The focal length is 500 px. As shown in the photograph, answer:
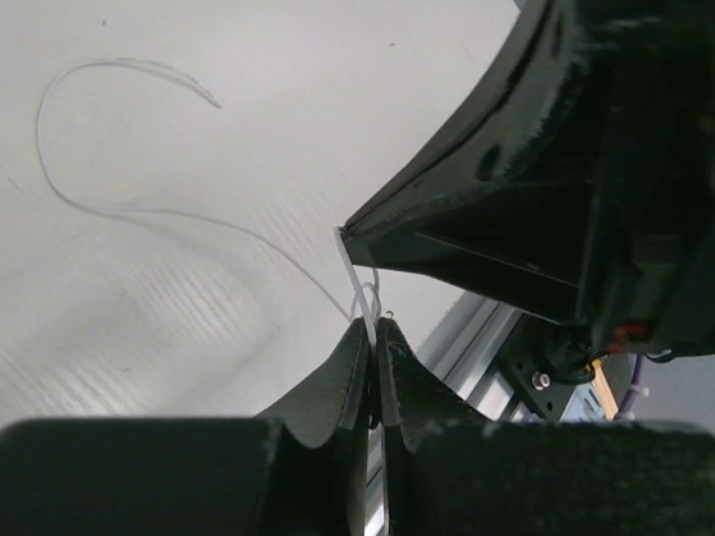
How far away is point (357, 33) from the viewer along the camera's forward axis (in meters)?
0.385

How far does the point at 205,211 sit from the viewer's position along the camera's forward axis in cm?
27.3

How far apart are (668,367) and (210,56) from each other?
49.5cm

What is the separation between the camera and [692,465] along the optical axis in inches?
1.22

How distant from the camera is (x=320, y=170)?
0.325 meters

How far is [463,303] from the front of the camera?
0.361m

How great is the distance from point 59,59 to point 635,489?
0.998ft

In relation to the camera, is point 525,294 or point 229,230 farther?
point 229,230

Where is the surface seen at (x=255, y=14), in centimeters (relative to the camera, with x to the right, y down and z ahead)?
(-6.8, -16.8, 33.5)

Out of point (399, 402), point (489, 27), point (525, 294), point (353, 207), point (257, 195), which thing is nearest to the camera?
point (399, 402)

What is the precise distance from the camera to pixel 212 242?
0.887 feet

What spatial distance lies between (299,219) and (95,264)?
0.374 ft

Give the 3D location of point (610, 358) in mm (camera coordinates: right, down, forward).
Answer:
(226, 81, 436)

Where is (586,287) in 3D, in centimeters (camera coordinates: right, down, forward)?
(5.8, 0.5, 12.4)

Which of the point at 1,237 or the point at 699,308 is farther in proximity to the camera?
the point at 1,237

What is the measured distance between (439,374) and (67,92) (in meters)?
0.265

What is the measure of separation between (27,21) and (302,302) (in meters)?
0.196

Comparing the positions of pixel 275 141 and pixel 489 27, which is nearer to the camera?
pixel 275 141

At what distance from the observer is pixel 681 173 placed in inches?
3.38

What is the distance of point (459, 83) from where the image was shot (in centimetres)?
43.9

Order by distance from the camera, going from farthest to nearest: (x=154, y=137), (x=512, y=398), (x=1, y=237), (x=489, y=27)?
(x=489, y=27) → (x=512, y=398) → (x=154, y=137) → (x=1, y=237)

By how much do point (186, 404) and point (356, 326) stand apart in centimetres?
13.8

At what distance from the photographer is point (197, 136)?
0.933 feet
